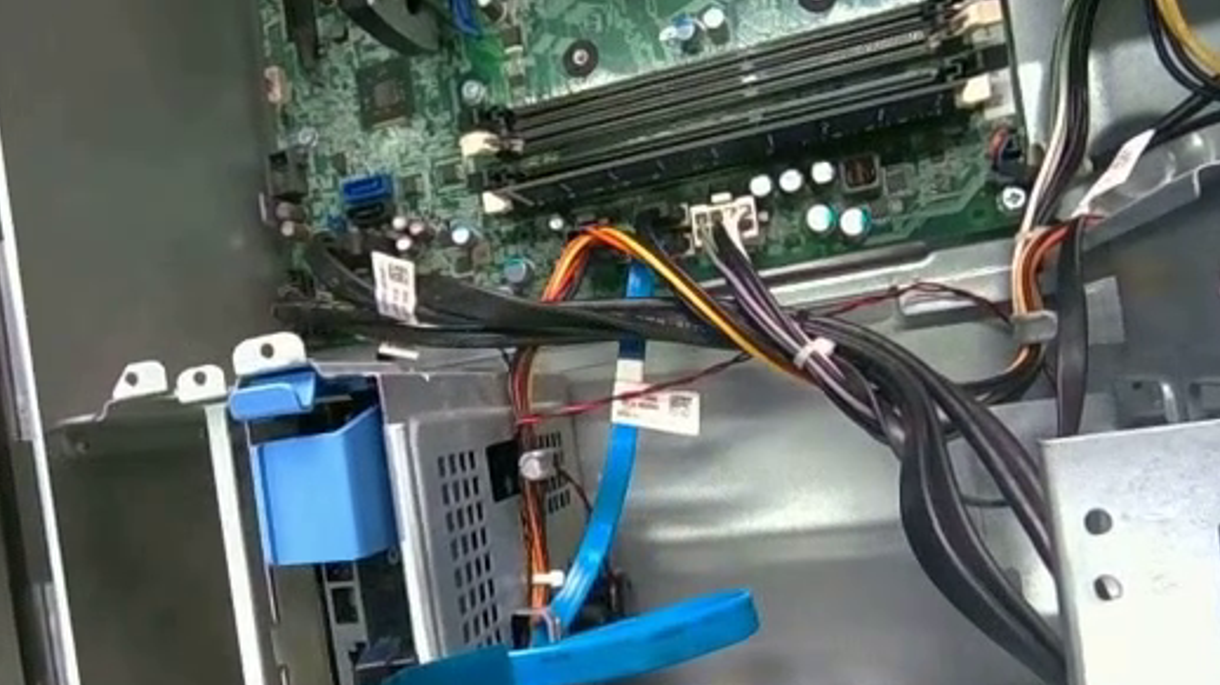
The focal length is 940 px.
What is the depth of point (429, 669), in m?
0.150
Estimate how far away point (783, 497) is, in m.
0.313
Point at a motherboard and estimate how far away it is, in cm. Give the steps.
Position in the image: (528, 43)
Edges: (267, 68), (1009, 68)
Apparent size = 1009 - 267 = 742 px
Physical size ≈ 24.7 cm
Distance from the camera = focal length * physical size / apparent size = 940 * 24.7 / 742 = 31.3 cm
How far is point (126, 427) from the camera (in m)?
0.229
